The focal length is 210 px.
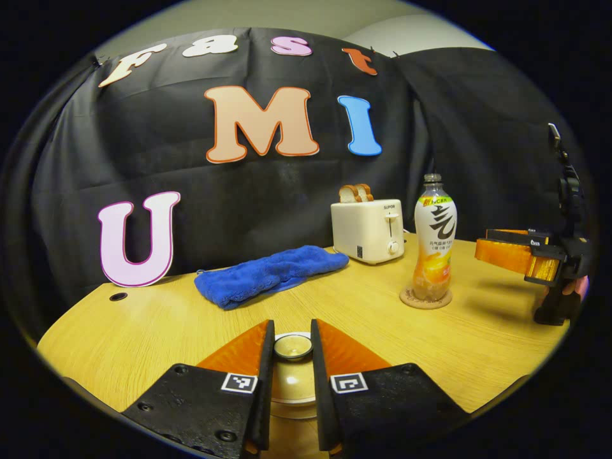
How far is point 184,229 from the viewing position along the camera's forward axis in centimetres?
53.4

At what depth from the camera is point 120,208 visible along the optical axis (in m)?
0.422

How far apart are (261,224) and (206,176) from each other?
9.50 inches

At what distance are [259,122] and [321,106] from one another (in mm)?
258

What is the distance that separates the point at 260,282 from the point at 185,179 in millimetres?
421

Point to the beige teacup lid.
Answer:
(294, 382)

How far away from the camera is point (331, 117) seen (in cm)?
65.1

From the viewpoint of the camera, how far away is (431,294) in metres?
0.232

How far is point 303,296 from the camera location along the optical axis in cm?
34.5

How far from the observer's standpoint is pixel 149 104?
0.396m

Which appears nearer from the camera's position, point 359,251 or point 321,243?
point 359,251

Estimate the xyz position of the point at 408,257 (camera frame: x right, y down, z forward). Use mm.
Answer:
(266, 81, 475)

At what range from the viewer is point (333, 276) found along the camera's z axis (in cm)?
42.6

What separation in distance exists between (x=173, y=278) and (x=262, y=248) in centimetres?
29.8

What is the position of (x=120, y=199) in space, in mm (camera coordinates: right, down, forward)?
(-561, -110, 425)

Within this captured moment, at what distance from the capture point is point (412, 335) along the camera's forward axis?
18.4 centimetres

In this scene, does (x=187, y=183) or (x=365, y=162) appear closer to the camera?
(x=187, y=183)

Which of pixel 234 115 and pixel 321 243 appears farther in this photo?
pixel 321 243
